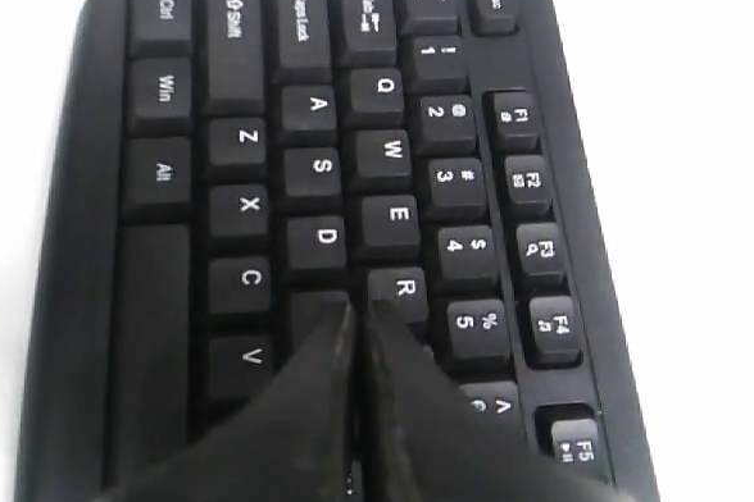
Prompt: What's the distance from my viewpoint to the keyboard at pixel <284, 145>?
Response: About 16.8 centimetres.

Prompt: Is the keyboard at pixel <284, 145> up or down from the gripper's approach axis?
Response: Up.

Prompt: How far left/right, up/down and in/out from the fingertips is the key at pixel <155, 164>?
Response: Left 5.1 centimetres, then up 2.6 centimetres, then forward 5.5 centimetres.

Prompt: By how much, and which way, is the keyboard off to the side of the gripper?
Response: Left 1.9 centimetres.

